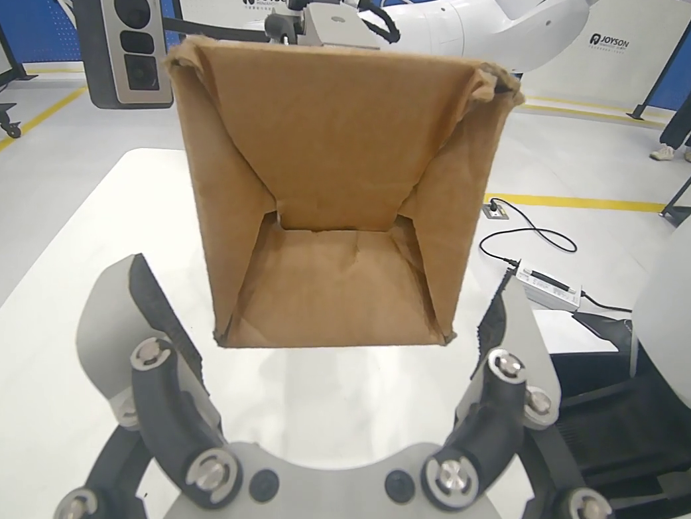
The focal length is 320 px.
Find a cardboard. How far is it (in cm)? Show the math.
Position in the image: (339, 172)
Opposite edges: (323, 345), (347, 49)
Apparent span = √((347 − 323)² + (345 − 49)²) = 297 px
Real span ≈ 8.3 cm
Distance = focal length × real span ÷ apparent span = 320 × 8.3 ÷ 297 = 8.9 cm
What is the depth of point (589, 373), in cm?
65.1
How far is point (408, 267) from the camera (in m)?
0.106
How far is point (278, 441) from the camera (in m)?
0.279
